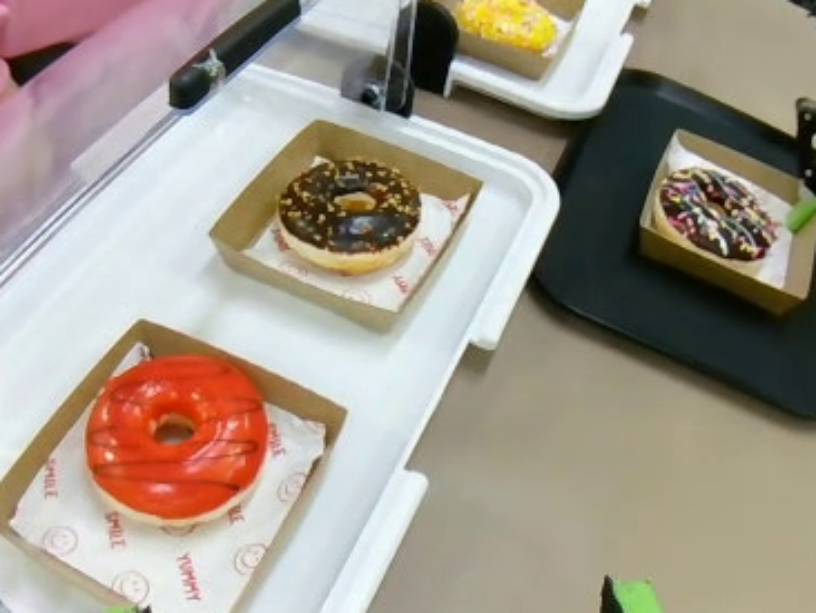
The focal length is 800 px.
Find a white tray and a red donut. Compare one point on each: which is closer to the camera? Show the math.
White tray: at (128, 259), depth ≈ 50.3 cm
Red donut: at (179, 426), depth ≈ 39.9 cm
Compare the depths: 39.9 < 50.3
Closer: red donut
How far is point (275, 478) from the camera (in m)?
0.417
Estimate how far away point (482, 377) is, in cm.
47.7
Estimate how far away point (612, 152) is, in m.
0.618
